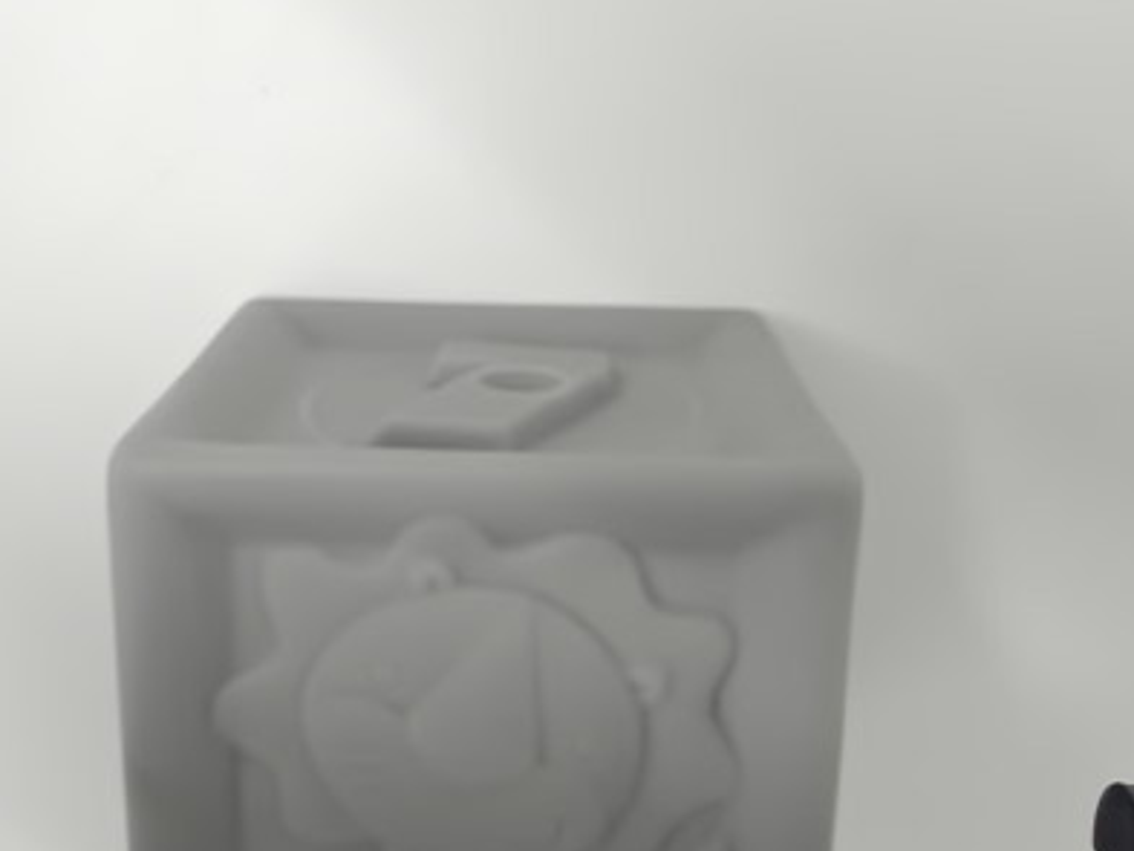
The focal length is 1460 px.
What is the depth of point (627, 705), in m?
0.110
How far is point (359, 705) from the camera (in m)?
0.110
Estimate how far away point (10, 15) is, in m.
0.149
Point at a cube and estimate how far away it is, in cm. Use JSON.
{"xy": [483, 584], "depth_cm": 10.8}
